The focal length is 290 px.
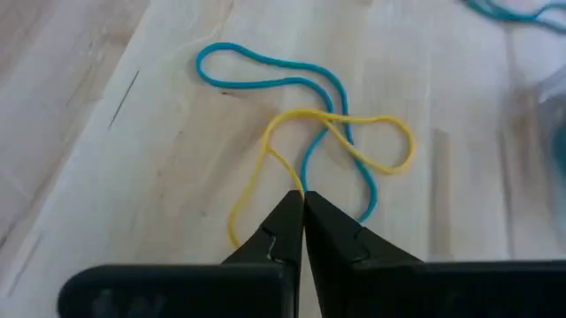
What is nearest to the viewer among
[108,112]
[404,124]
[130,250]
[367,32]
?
[130,250]

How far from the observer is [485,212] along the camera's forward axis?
0.496 feet

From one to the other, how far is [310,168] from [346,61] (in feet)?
0.242

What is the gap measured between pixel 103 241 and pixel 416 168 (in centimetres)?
15.6

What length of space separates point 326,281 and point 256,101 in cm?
10.4

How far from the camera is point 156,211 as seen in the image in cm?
12.9

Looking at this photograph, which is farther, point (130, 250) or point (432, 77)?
point (432, 77)

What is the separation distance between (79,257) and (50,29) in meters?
0.123

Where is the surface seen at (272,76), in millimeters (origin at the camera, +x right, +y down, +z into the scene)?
(-4, -47, 163)

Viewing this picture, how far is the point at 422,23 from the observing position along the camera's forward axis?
19.5 cm

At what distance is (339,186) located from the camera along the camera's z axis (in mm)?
145

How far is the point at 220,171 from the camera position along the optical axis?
0.457ft

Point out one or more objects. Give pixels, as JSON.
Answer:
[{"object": "blue band", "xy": [264, 69]}, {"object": "yellow rubber band", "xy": [354, 147]}]

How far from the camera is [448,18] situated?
0.656ft

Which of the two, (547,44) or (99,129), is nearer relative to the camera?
(99,129)

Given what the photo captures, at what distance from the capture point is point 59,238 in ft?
0.393

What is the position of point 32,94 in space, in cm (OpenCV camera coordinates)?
(-12.2, -3.2, 14.0)

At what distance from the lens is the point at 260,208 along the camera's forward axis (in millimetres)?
136
